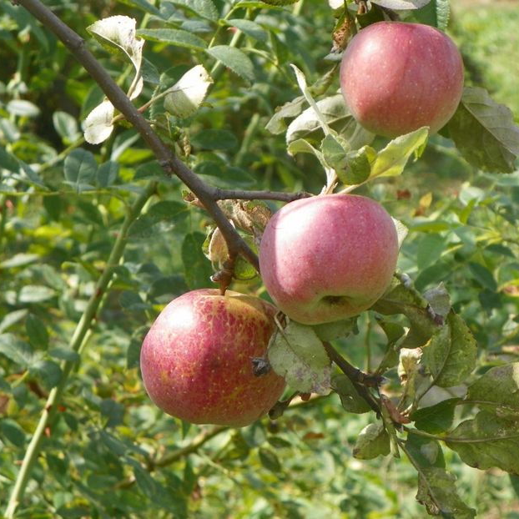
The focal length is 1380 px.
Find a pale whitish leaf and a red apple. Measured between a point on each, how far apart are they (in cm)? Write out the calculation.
Pale whitish leaf: at (512, 442), depth ≈ 68.7 cm
Red apple: at (211, 359), depth ≈ 69.1 cm
Difference in the image plane ≈ 15.6 cm
Depth difference = 69.1 - 68.7 = 0.4 cm
Distance = √(difference in the image plane² + depth difference²) = √(15.6² + 0.4²) = 15.6 cm
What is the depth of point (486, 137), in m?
0.752
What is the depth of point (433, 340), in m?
0.678
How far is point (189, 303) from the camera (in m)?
0.706
